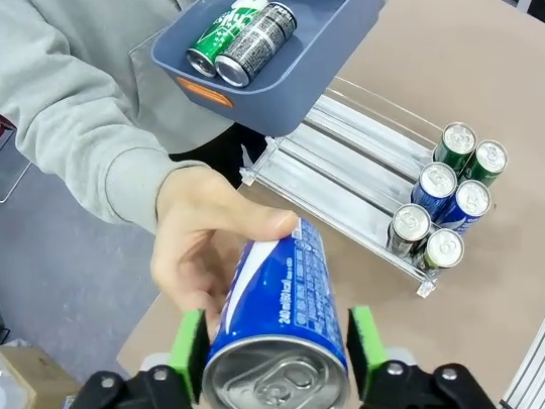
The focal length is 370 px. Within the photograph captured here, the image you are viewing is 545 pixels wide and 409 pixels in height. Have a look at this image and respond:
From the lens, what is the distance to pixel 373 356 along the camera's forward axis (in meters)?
0.106

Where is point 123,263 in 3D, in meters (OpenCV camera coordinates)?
(-0.724, 0.282, 1.651)

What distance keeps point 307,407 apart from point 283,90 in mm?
289

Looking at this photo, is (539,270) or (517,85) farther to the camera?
(517,85)

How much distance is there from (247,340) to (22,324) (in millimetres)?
2192

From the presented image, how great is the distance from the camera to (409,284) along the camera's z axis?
1.810 feet

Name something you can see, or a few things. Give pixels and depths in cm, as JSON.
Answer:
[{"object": "dark can", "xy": [257, 44], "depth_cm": 40.7}, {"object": "rack", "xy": [347, 166], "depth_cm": 63.1}, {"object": "green can", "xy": [222, 33], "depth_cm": 41.8}, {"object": "blue bin", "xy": [257, 96], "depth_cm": 33.5}, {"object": "blue can", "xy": [284, 309], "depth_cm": 11.5}]

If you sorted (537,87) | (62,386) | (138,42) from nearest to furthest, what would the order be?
(138,42) → (537,87) → (62,386)

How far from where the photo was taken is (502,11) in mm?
694

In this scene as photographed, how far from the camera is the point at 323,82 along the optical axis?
0.401 meters

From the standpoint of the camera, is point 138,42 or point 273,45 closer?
point 273,45

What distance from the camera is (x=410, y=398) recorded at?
0.089 m

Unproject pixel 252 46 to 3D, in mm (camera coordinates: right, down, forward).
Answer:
(-24, -187, 405)

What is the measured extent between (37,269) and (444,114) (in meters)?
2.069

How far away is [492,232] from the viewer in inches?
21.53

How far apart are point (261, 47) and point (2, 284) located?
223.6 centimetres

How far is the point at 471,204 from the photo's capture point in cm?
43.4

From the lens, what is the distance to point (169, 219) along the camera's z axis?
23.1 centimetres
